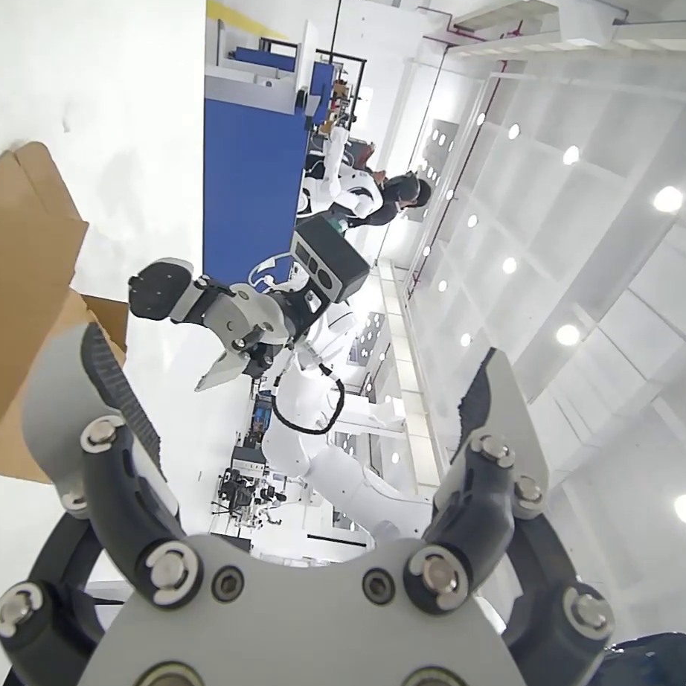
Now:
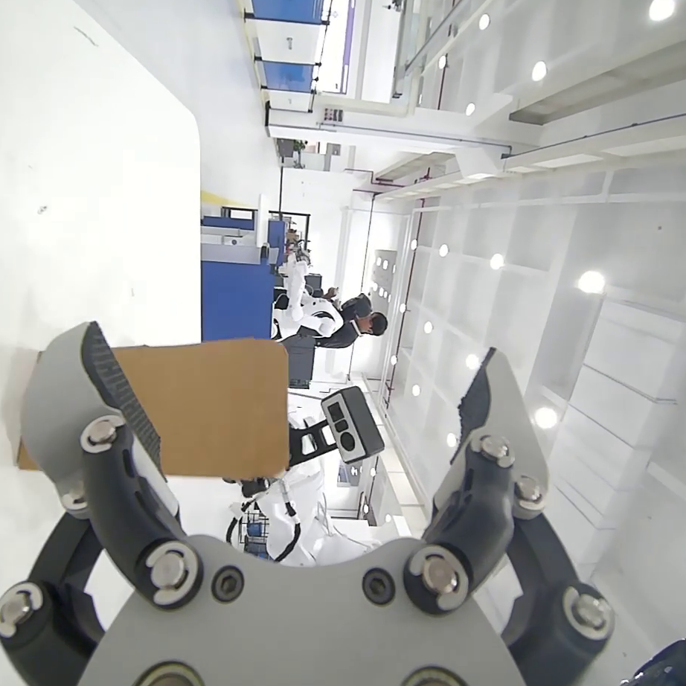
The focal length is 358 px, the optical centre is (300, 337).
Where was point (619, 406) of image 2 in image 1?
[649, 339]
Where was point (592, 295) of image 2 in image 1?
[664, 214]
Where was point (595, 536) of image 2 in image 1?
[578, 450]
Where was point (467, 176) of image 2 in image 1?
[566, 40]
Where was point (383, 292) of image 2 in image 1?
[432, 173]
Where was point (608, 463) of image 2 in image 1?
[617, 391]
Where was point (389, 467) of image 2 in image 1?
[398, 355]
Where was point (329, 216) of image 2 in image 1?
[389, 67]
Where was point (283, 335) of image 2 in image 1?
[313, 210]
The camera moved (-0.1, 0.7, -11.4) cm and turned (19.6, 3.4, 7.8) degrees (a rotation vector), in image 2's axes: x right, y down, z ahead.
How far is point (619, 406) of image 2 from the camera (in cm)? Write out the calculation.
Match in image 1: (649, 339)
Lens distortion: too large to triangulate
Estimated depth ~ 321.9 cm
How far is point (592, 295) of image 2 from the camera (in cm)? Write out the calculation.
Match in image 1: (664, 214)
Lens distortion: too large to triangulate
Estimated depth ~ 361.3 cm
